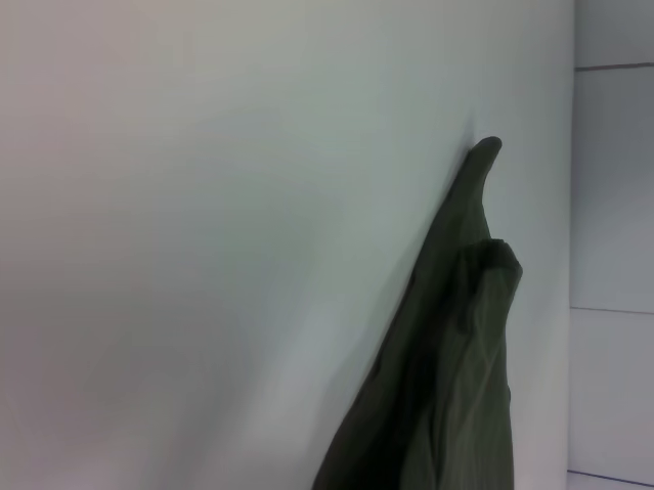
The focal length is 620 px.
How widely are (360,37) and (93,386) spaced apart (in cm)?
14.1

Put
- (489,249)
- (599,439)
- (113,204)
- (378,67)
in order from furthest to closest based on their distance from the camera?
(599,439) → (489,249) → (378,67) → (113,204)

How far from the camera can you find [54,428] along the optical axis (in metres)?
0.095

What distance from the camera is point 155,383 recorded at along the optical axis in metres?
0.116

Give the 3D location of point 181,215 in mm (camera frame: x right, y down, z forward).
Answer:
(-28, -6, 121)

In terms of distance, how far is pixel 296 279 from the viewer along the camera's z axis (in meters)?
0.166

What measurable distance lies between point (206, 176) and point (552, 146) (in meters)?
0.654

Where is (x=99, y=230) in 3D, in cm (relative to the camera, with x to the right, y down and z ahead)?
(-3.7, -0.2, 10.1)

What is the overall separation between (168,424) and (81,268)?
3.8 cm

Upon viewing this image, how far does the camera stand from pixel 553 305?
809 mm

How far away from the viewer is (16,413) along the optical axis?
8.9 cm

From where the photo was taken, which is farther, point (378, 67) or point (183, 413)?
point (378, 67)

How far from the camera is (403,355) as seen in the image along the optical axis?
0.239 metres

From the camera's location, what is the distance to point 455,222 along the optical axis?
0.987ft

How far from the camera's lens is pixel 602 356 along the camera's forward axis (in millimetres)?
1067

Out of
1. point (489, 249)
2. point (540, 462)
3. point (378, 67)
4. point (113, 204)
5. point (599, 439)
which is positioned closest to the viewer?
point (113, 204)

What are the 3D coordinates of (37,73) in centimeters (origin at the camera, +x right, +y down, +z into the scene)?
(-4.1, -2.5, 9.0)

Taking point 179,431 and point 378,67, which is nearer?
point 179,431

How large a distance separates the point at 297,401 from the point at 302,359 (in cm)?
1.1

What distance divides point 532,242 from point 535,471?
285mm

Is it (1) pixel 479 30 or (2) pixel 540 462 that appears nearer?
(1) pixel 479 30

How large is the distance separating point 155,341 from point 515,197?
0.431m

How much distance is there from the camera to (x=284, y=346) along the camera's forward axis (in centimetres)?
16.1
